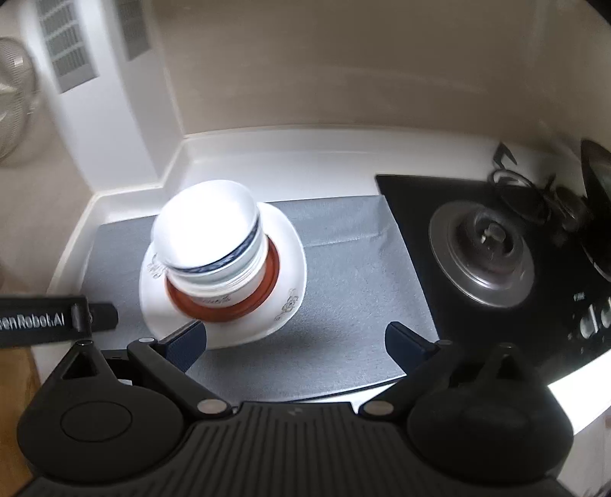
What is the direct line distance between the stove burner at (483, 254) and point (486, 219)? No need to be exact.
8 cm
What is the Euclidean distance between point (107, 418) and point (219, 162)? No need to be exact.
54 cm
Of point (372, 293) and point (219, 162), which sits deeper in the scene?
point (219, 162)
